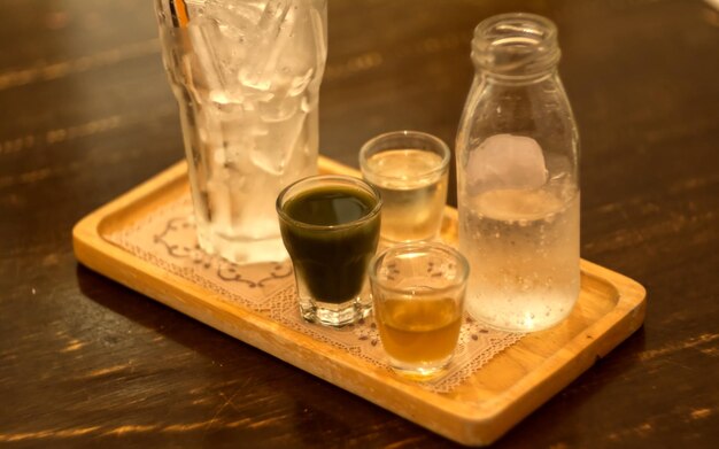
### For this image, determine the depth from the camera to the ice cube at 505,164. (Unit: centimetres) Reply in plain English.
About 77.6 cm.

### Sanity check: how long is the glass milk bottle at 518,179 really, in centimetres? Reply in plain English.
Best guess, 13.8 cm.

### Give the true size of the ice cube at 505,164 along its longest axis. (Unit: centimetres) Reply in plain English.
Maybe 3.4 cm.

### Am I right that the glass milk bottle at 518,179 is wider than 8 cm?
No

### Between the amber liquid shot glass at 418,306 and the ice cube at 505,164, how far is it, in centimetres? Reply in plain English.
They're about 7.3 cm apart.

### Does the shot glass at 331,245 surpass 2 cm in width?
Yes

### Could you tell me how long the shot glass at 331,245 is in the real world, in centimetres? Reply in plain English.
I'd put the shot glass at 331,245 at 6.8 cm.

